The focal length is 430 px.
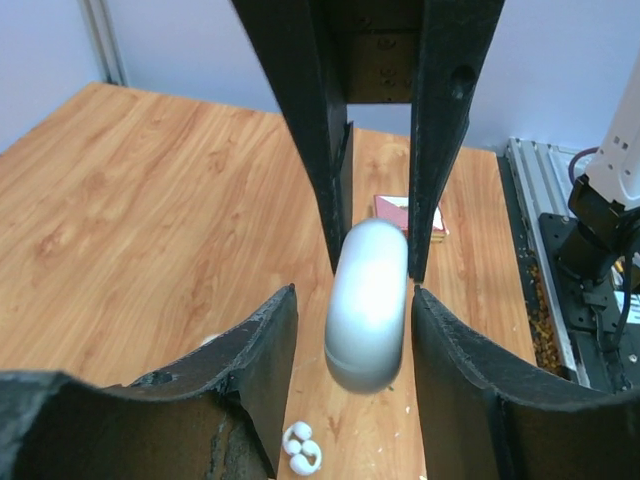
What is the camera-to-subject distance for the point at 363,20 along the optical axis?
140 mm

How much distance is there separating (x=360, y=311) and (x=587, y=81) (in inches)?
29.63

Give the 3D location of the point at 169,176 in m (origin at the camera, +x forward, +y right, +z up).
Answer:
(0.616, -0.205, 0.087)

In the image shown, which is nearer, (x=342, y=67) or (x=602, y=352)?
(x=342, y=67)

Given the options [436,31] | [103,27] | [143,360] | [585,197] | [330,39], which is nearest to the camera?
[436,31]

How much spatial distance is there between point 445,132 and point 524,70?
66.7 centimetres

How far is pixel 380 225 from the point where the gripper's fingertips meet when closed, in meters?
0.026

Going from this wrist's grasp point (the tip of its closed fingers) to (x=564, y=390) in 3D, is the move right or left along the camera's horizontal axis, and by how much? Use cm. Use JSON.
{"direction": "right", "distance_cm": 2.7}

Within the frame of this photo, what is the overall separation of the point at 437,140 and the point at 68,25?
30.57 inches

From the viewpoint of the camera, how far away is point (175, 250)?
52.2 centimetres

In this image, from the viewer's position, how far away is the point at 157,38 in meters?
0.765

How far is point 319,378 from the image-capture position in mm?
418

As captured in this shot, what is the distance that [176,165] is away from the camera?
0.634m

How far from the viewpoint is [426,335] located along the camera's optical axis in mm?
112

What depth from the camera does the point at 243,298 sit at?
1.576ft

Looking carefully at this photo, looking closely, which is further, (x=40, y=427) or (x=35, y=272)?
(x=35, y=272)

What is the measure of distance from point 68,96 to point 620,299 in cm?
86.8

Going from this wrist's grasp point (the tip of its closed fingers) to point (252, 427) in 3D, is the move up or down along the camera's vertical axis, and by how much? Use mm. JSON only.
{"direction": "down", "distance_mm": 17}

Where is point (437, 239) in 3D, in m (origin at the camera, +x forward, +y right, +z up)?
(0.558, 0.155, 0.001)

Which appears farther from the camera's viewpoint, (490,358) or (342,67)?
(342,67)

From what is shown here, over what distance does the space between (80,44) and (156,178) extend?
31.7 centimetres

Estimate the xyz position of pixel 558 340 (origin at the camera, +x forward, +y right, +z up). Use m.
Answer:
(0.468, 0.272, -0.115)

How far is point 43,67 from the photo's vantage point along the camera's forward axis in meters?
0.674

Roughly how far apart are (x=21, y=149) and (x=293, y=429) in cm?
54.8

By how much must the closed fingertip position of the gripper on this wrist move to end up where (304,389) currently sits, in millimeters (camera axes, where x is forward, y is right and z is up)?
(261, -26, -123)

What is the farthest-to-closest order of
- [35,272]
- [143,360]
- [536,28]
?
[536,28], [35,272], [143,360]

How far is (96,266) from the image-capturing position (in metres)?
0.498
